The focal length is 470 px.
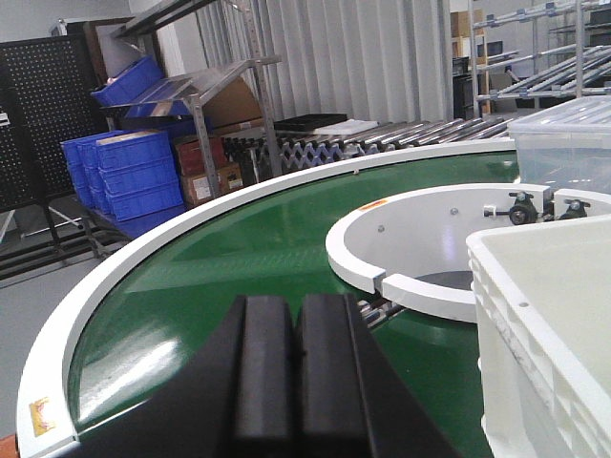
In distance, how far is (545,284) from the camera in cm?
46.3

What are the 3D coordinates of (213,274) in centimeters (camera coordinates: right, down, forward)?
(-17.9, 14.4, 104.9)

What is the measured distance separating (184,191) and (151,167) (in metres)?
0.283

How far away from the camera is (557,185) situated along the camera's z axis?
116.0 centimetres

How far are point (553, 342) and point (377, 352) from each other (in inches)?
9.77

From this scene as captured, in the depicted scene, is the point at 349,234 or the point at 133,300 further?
the point at 349,234

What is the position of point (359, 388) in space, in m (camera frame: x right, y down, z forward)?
(0.012, 0.032, 0.084)

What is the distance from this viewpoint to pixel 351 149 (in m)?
2.497

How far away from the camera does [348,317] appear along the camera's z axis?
0.106 metres

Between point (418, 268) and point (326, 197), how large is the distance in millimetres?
378

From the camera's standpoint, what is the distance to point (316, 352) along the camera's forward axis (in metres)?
0.094

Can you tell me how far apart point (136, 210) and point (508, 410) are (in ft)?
9.155

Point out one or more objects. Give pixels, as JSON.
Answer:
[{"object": "white inner ring", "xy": [419, 249]}]

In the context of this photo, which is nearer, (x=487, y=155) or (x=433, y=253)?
(x=433, y=253)

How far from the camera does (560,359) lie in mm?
276

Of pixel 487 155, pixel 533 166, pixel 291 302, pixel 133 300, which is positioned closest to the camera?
pixel 291 302

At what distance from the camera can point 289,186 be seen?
5.425 feet

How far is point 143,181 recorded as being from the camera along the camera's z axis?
9.794ft
